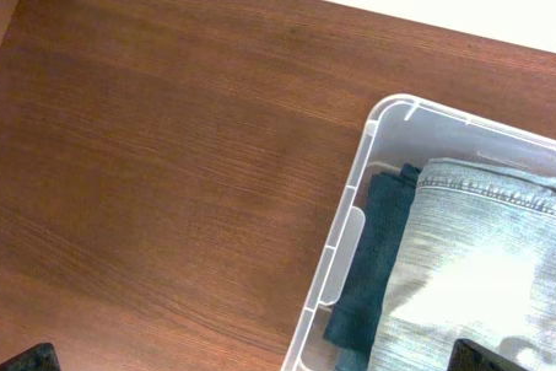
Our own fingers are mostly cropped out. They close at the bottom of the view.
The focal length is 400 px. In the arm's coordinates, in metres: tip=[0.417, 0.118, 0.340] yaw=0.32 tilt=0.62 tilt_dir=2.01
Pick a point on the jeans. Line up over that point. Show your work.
Jeans: at (502, 283)
Spot straight below the gripper: (280, 302)
Offset right in the picture ≈ 0.185 m
Offset up in the picture ≈ 0.023 m
Picture right, in the arm's axes = (cos(yaw), sin(yaw)) = (cos(0.32), sin(0.32)) = (0.949, 0.315)
Picture up, in the arm's axes = (-sin(yaw), cos(yaw)) = (-0.315, 0.949)
Move = offset right × picture right + offset up × picture up = 0.185 × (0.949, 0.315) + 0.023 × (-0.315, 0.949) = (0.168, 0.080) m
New position = tip + move = (0.417, 0.118) + (0.168, 0.080) = (0.585, 0.198) m
Distance to move = √(0.168² + 0.080²) = 0.186 m
Lined up to begin with (within 0.02 m)? 0.186 ≥ 0.02, so no
